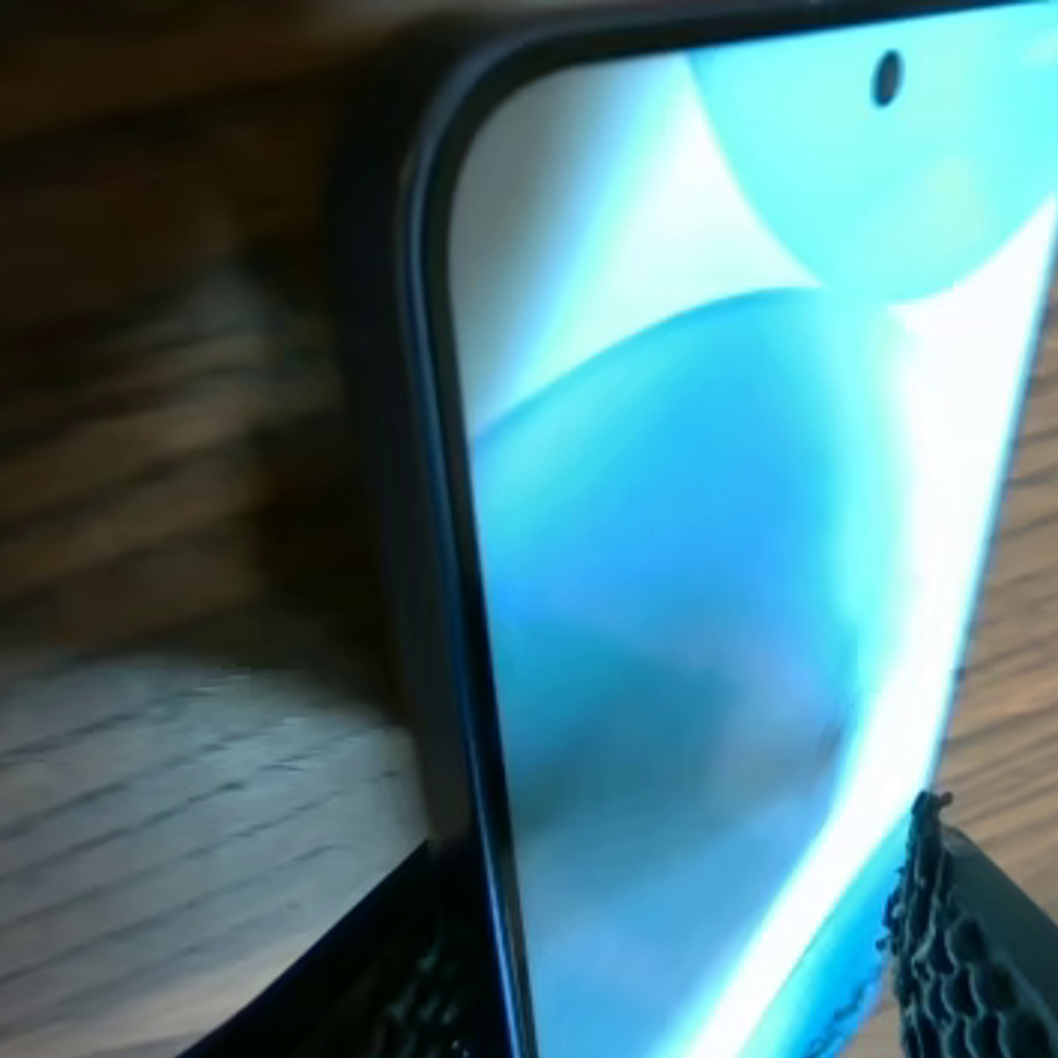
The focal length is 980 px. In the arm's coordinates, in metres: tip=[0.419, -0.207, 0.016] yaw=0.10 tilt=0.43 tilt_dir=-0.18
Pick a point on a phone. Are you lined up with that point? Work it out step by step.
Phone: at (697, 228)
Where the gripper would land: (643, 851)
Gap right in the picture ≈ 0.006 m
Gap up in the picture ≈ 0.062 m
Picture right, in the arm's axes = (cos(yaw), sin(yaw)) = (cos(0.10), sin(0.10)) = (0.995, 0.100)
Picture up, in the arm's axes = (-sin(yaw), cos(yaw)) = (-0.100, 0.995)
Move = gap right × picture right + gap up × picture up = 0.006 × (0.995, 0.100) + 0.062 × (-0.100, 0.995) = (0.000, 0.062) m
Goal = tip + move = (0.419, -0.207) + (0.000, 0.062) = (0.419, -0.145) m
Distance to move = √(0.000² + 0.062²) = 0.062 m
Lined up (within 0.02 m)? 0.062 ≥ 0.02, so no
